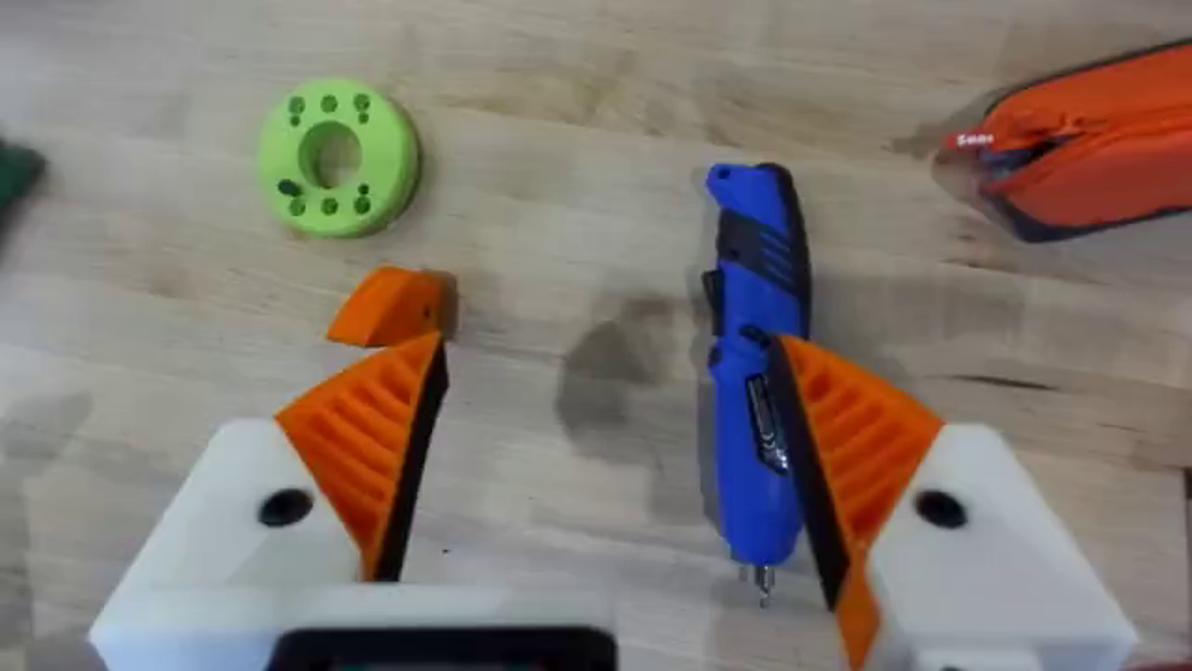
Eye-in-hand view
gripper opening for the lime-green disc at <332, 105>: 0.09 m
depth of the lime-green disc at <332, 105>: 0.38 m
